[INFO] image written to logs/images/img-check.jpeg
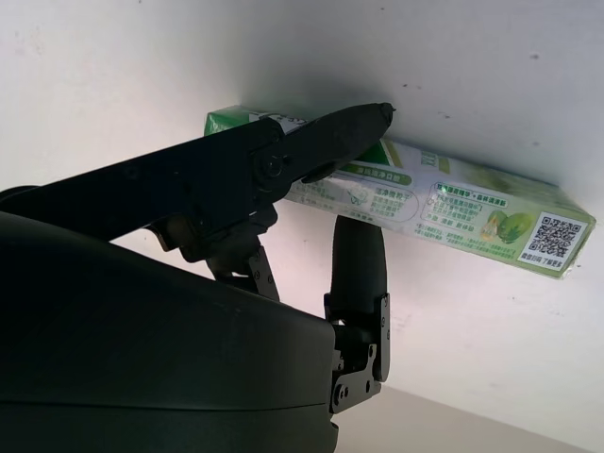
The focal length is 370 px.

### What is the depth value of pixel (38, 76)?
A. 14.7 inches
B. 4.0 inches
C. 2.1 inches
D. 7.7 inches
D

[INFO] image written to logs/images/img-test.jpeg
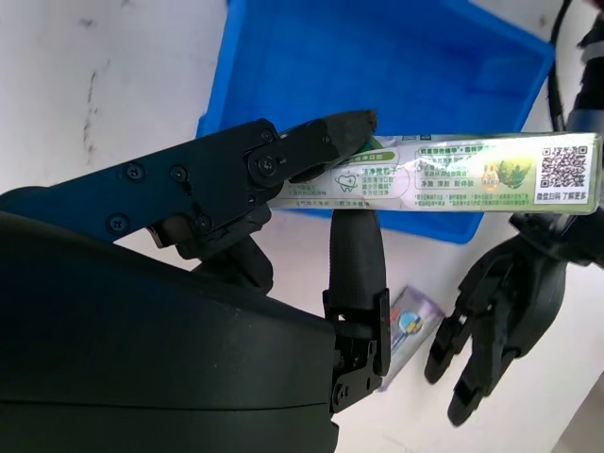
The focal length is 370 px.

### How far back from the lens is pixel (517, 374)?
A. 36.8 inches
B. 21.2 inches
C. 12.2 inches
B

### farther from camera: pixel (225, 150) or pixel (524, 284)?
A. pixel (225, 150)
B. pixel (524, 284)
B

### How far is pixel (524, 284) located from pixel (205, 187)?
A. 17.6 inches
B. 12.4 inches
B

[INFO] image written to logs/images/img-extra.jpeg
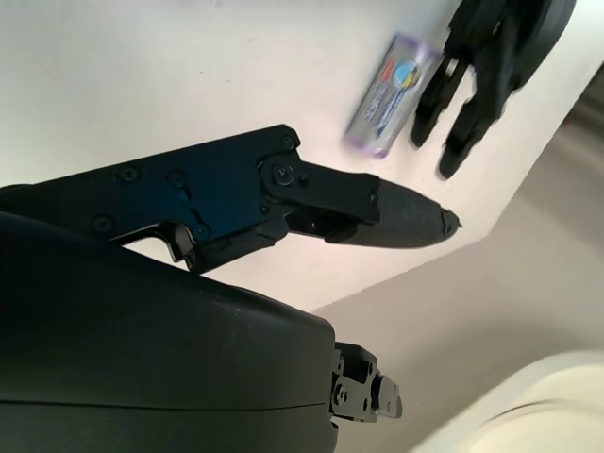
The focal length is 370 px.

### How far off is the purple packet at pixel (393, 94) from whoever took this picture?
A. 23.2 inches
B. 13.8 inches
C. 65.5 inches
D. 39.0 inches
B

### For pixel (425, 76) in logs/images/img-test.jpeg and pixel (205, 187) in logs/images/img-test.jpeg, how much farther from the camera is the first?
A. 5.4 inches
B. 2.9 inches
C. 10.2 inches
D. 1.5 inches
C

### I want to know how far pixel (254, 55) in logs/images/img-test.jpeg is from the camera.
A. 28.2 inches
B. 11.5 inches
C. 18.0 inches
B

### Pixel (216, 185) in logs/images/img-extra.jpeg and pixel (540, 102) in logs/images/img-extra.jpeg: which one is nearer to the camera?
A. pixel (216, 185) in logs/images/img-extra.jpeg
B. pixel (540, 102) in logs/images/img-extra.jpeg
A

